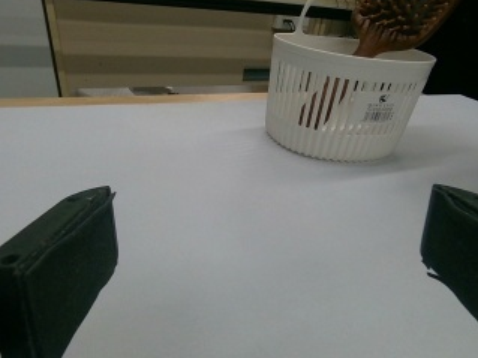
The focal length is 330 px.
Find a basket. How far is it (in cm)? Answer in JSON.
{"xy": [342, 98], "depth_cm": 28.4}
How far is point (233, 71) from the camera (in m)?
1.549
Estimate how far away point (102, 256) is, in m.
0.081
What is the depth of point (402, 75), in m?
0.274
